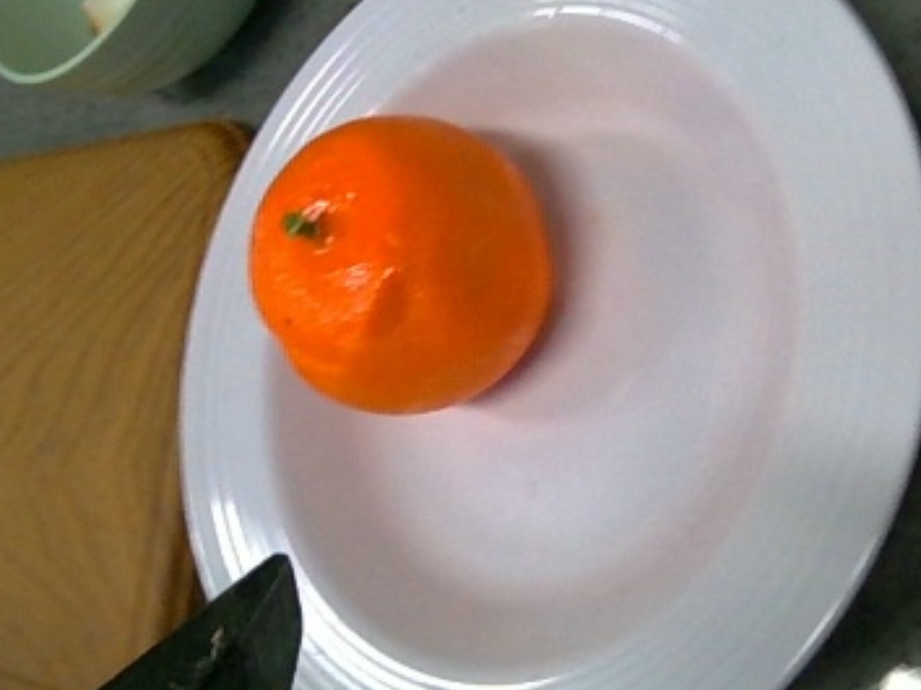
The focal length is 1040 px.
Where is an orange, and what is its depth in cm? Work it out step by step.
Location: (401, 264)
Edge pixels: (248, 264), (552, 264)
Size in pixels = 552 − 248 = 304 px
True size ≈ 7.3 cm
Depth = focal length × true size / size in pixels = 1040 × 7.3 / 304 = 25.0 cm
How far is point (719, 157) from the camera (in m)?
0.245
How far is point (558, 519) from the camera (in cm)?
25.2
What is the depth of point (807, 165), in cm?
21.4
